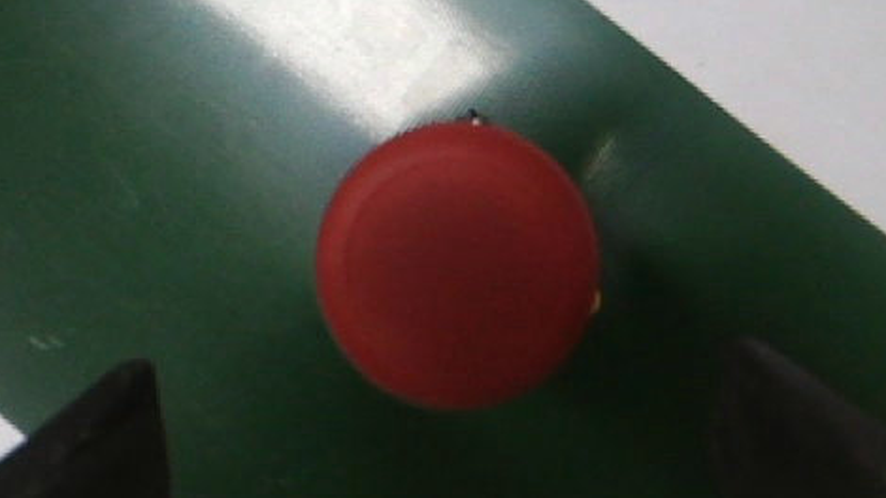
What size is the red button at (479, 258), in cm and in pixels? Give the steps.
Real size ~ 4.3 cm
Edges: (323, 311), (591, 221)
Size in the image = sqrt((591 - 323)**2 + (311 - 221)**2) = 283 px
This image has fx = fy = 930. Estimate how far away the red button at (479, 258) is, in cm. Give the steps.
Distance from the camera = focal length * real size / size in the image = 930 * 4.3 / 283 = 14.1 cm
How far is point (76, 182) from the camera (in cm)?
20.8
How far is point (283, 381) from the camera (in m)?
0.20
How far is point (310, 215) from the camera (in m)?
0.20
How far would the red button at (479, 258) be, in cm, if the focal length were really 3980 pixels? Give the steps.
Distance from the camera = focal length * real size / size in the image = 3980 * 4.3 / 283 = 60.5 cm
